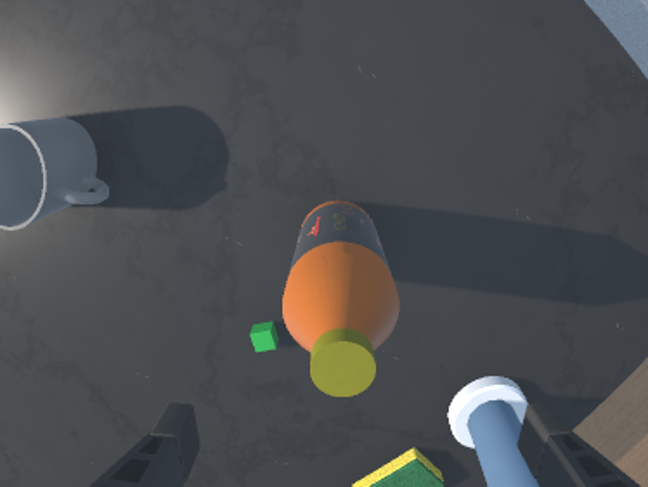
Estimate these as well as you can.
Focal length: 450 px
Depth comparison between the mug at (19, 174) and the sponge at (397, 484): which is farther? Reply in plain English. Of the two, the mug at (19, 174) and the sponge at (397, 484), the farther is the sponge.
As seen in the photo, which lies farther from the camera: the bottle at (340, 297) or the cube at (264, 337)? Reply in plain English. Of the bottle at (340, 297) and the cube at (264, 337), the one farther from the camera is the cube.
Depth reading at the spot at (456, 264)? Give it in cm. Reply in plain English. The camera is separated from the spot at (456, 264) by 41.3 cm.
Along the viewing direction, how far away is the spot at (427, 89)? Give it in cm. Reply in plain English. The depth of the spot at (427, 89) is 36.9 cm.
